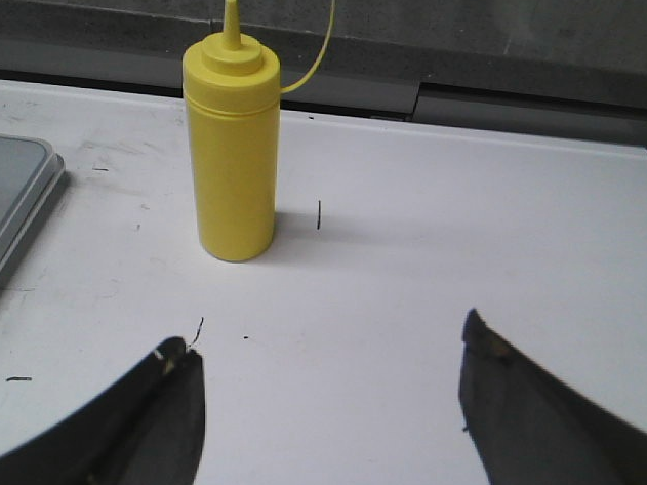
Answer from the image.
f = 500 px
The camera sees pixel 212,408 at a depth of 33.7 centimetres.
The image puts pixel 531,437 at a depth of 8.1 centimetres.
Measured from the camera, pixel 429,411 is 35.2 centimetres away.
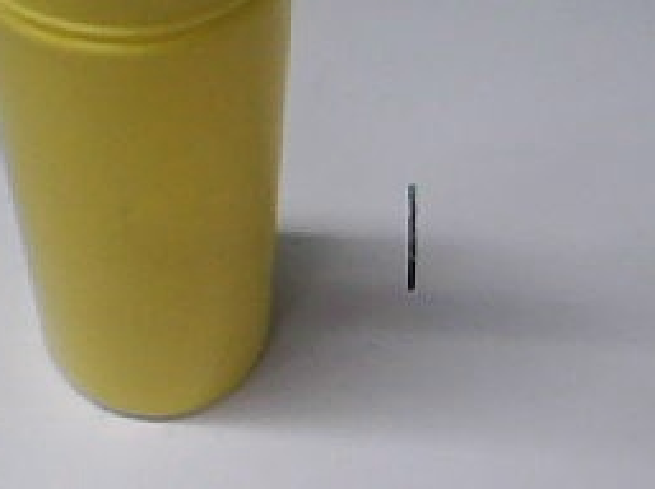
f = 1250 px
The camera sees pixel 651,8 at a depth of 43.7 centimetres.
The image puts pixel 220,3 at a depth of 21.5 centimetres.
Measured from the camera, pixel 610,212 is 38.7 centimetres away.
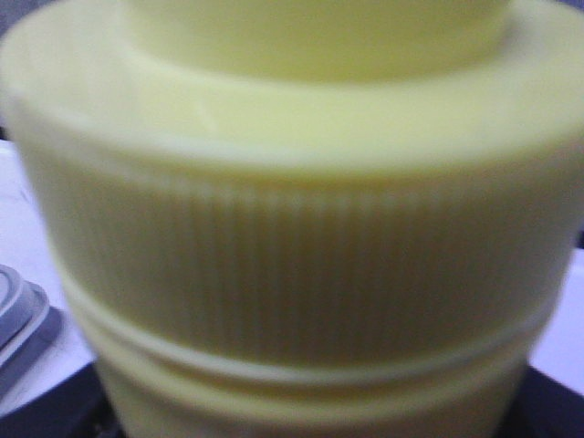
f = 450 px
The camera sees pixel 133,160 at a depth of 14.6 centimetres.
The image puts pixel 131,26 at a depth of 20.1 centimetres.
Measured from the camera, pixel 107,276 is 14.6 centimetres away.
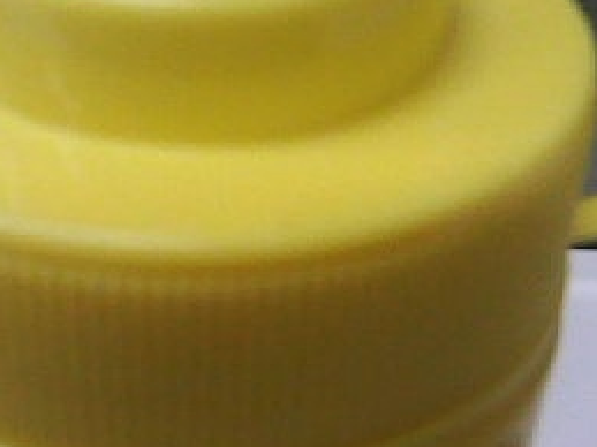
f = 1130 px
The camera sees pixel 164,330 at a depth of 7.1 centimetres.
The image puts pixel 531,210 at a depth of 8.4 centimetres.
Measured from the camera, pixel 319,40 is 7.7 centimetres away.
